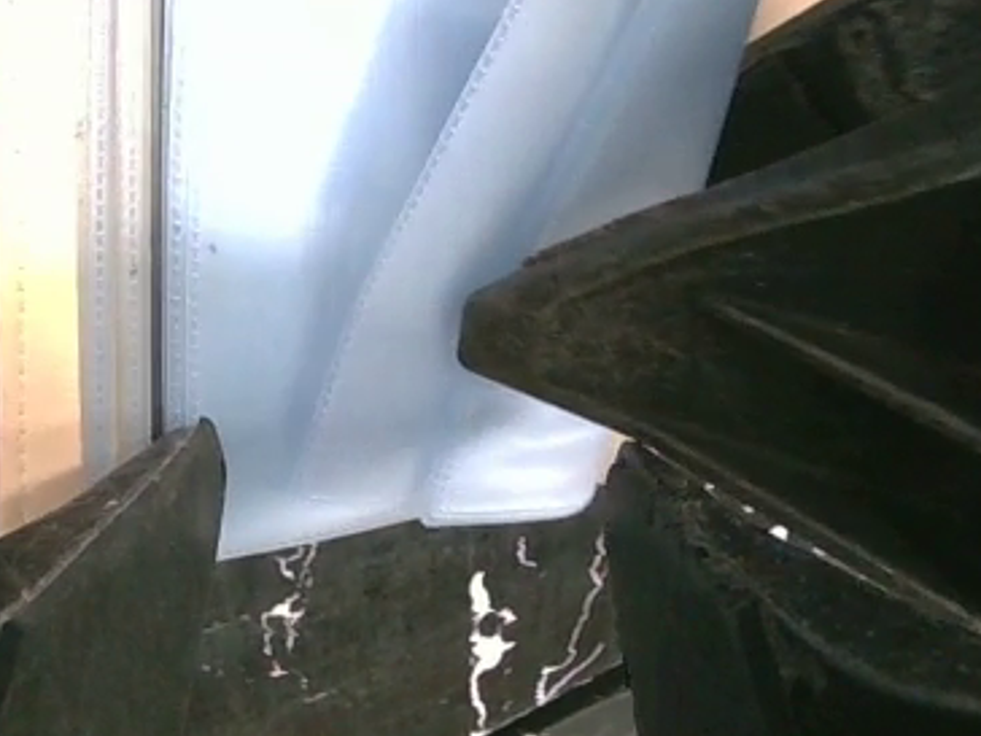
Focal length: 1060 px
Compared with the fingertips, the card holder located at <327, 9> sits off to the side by 1.1 cm to the left.
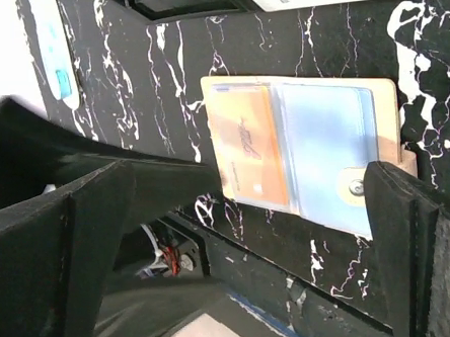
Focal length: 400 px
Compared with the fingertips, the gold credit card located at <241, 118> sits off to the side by 1.1 cm to the left.
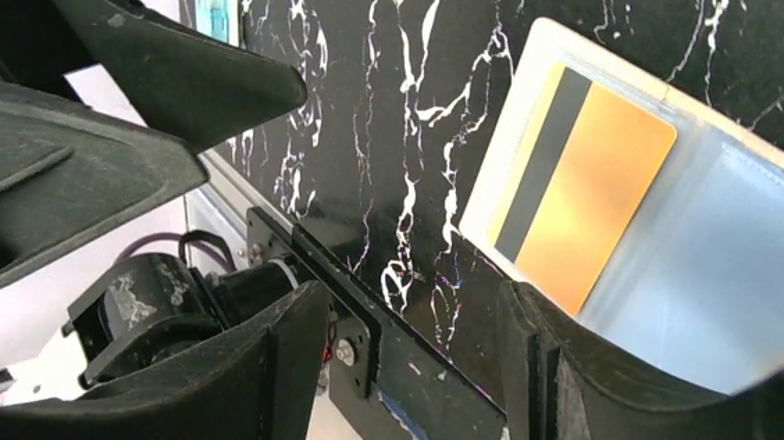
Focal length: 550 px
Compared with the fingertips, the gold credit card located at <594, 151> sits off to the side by 6.4 cm to the right.
